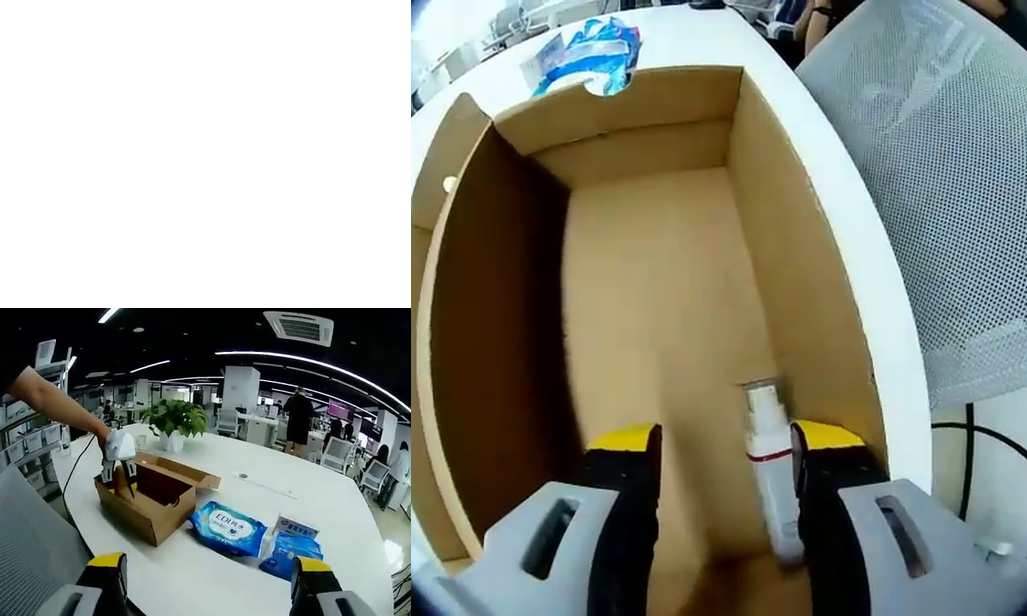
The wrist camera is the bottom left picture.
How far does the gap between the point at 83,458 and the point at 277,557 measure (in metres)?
1.078

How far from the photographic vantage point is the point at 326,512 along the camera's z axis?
0.450 m

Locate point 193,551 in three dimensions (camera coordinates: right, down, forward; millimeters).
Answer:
(-28, 196, 313)

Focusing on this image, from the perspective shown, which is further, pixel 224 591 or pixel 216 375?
pixel 216 375

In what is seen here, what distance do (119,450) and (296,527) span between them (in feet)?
1.527

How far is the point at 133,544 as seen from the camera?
1.020ft

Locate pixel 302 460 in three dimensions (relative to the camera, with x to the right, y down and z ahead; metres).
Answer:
(0.667, -0.023, 0.963)

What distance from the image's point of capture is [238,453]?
3.143ft

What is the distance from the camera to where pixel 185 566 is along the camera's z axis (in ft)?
0.901

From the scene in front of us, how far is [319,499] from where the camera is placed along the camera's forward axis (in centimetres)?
53.7

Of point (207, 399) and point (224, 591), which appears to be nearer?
point (224, 591)

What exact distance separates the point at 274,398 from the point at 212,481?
6523 mm

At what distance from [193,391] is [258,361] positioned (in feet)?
8.623

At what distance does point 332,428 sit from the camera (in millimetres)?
2012

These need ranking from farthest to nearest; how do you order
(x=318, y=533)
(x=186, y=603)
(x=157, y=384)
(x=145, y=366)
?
(x=157, y=384) → (x=145, y=366) → (x=318, y=533) → (x=186, y=603)

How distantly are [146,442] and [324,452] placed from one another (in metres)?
2.455

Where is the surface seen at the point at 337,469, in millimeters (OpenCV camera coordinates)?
(2127, 42, 1928)

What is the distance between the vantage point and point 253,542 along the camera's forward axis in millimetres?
306

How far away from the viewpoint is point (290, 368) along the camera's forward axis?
4244mm

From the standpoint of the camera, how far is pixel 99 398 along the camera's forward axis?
195.93 inches

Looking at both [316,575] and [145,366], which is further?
[145,366]

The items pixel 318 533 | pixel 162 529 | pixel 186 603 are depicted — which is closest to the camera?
pixel 186 603

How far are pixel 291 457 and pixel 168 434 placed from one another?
83.3cm
